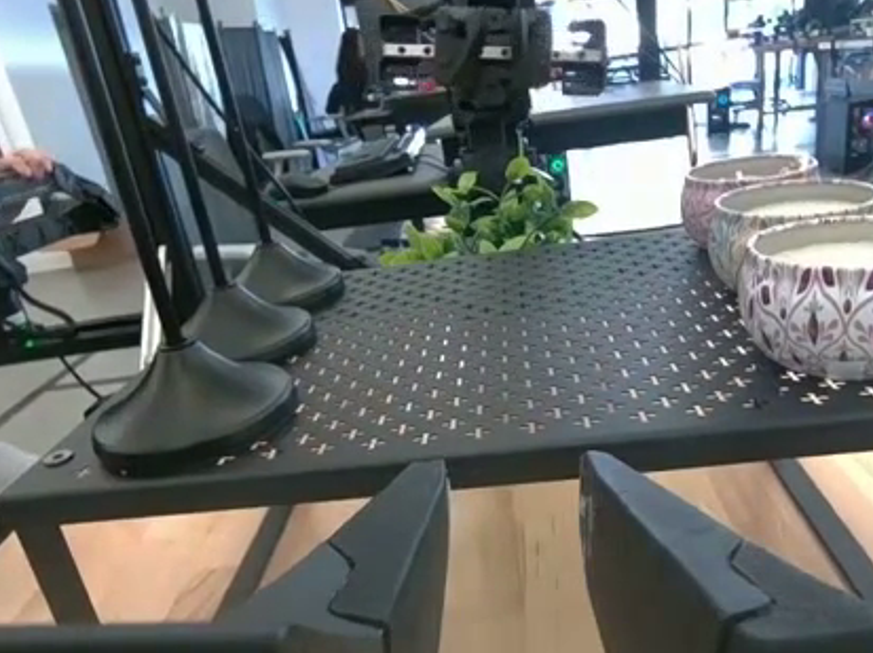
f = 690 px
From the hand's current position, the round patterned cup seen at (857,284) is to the right.
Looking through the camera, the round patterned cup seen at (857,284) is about 7.1 inches away.
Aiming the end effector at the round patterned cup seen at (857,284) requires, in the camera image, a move up.
